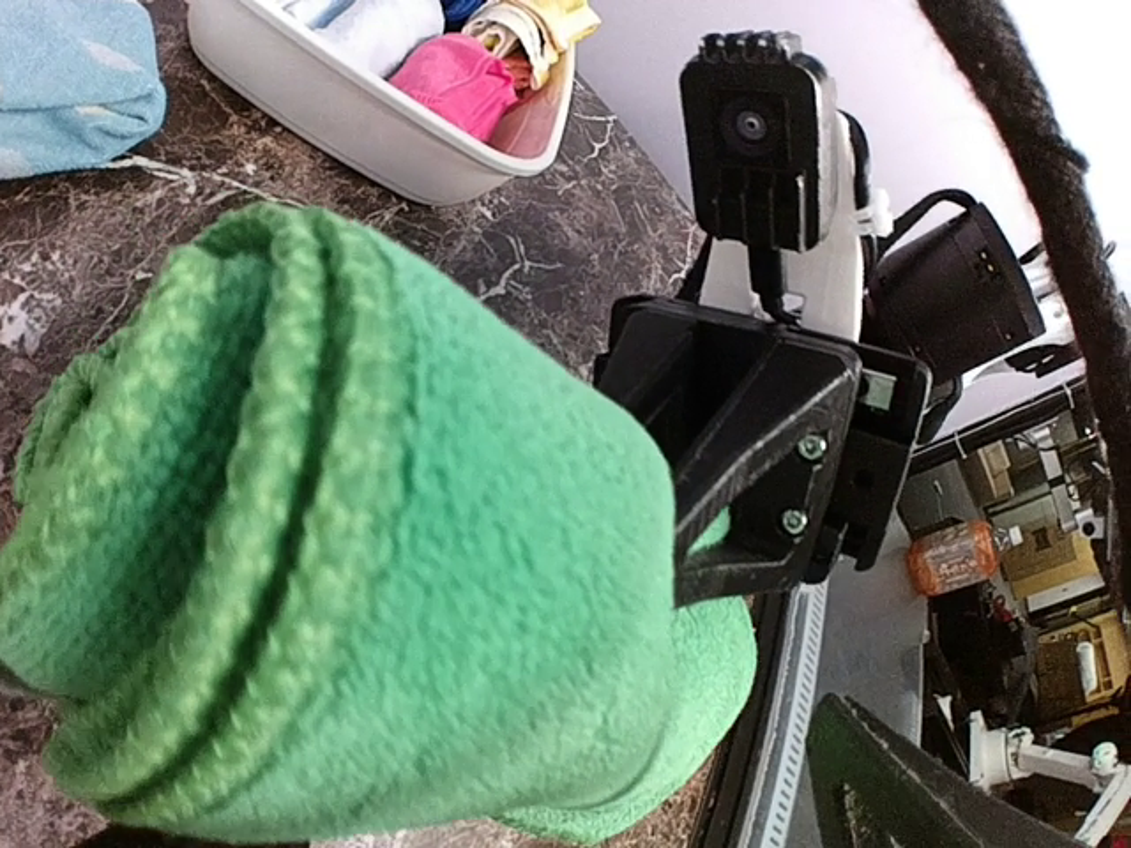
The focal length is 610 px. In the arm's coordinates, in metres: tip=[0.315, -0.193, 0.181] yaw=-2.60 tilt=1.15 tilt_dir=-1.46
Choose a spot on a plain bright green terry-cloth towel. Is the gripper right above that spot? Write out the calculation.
Plain bright green terry-cloth towel: at (336, 564)
Where the gripper would land: (267, 737)
Gap right in the picture ≈ -0.058 m (measured in the arm's xy plane; from this camera angle, the point appears right of the landing spot)
Gap up in the picture ≈ 0.010 m
Picture right, in the arm's axes = (cos(yaw), sin(yaw)) = (cos(-2.60), sin(-2.60)) = (-0.857, -0.516)
Picture up, in the arm's axes = (-sin(yaw), cos(yaw)) = (0.516, -0.857)
Move = gap right × picture right + gap up × picture up = -0.058 × (-0.857, -0.516) + 0.010 × (0.516, -0.857) = (0.055, 0.021) m
New position = tip + move = (0.315, -0.193) + (0.055, 0.021) = (0.370, -0.172) m
Distance to move = √(0.055² + 0.021²) = 0.059 m
Lined up (within 0.02 m)? 0.059 ≥ 0.02, so no
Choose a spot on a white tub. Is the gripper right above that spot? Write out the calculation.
White tub: at (250, 43)
Where the gripper would land: (267, 737)
Gap right in the picture ≈ -0.122 m
Gap up in the picture ≈ 0.309 m
Picture right, in the arm's axes = (cos(yaw), sin(yaw)) = (cos(-2.60), sin(-2.60)) = (-0.857, -0.516)
Picture up, in the arm's axes = (-sin(yaw), cos(yaw)) = (0.516, -0.857)
Move = gap right × picture right + gap up × picture up = -0.122 × (-0.857, -0.516) + 0.309 × (0.516, -0.857) = (0.264, -0.202) m
New position = tip + move = (0.315, -0.193) + (0.264, -0.202) = (0.579, -0.395) m
Distance to move = √(0.264² + (-0.202)²) = 0.332 m
Lined up (within 0.02 m)? 0.332 ≥ 0.02, so no
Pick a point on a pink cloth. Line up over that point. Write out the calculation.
Pink cloth: at (449, 75)
Where the gripper would land: (267, 737)
Gap right in the picture ≈ -0.007 m (measured in the arm's xy plane; from this camera angle, the point appears right of the landing spot)
Gap up in the picture ≈ 0.369 m
Picture right, in the arm's axes = (cos(yaw), sin(yaw)) = (cos(-2.60), sin(-2.60)) = (-0.857, -0.516)
Picture up, in the arm's axes = (-sin(yaw), cos(yaw)) = (0.516, -0.857)
Move = gap right × picture right + gap up × picture up = -0.007 × (-0.857, -0.516) + 0.369 × (0.516, -0.857) = (0.196, -0.313) m
New position = tip + move = (0.315, -0.193) + (0.196, -0.313) = (0.511, -0.506) m
Distance to move = √(0.196² + (-0.313)²) = 0.369 m
Lined up before moving (within 0.02 m)? 0.369 ≥ 0.02, so no
